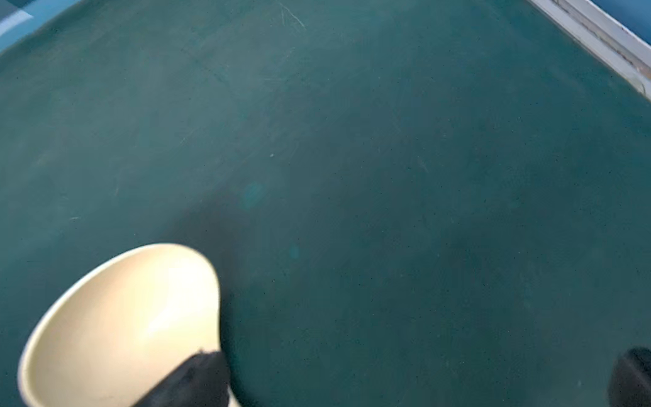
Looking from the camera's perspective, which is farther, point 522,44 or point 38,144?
point 38,144

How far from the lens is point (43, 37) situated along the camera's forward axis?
49.2 centimetres

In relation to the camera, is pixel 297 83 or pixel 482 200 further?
pixel 297 83

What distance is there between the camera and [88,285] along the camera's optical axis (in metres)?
0.282

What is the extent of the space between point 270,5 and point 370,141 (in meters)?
0.177

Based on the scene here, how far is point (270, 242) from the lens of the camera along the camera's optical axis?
299 mm

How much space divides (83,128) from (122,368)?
21.9 centimetres

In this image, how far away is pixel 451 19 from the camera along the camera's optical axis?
1.007 feet

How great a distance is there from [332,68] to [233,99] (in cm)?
8.6

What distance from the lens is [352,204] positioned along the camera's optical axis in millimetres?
285

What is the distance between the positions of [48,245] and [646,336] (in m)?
0.407

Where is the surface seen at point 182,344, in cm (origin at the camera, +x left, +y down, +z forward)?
(8.0, 7.6, 28.8)

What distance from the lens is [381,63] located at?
317 mm

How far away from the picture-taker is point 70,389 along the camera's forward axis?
27.3 cm

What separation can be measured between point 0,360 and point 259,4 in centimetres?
31.0

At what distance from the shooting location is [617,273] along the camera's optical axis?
0.680ft

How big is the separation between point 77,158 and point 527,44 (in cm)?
37.5

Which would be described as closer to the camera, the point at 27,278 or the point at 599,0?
the point at 599,0

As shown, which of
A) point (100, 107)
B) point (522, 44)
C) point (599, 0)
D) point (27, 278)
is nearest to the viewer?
point (522, 44)

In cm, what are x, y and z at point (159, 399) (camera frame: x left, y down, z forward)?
(2.8, 3.2, 8.9)

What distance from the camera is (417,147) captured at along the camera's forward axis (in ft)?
0.921

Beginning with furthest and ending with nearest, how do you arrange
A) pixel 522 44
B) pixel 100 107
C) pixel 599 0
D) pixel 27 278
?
pixel 100 107 > pixel 27 278 > pixel 599 0 > pixel 522 44

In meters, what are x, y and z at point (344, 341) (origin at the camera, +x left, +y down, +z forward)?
(-0.014, 0.072, 0.257)
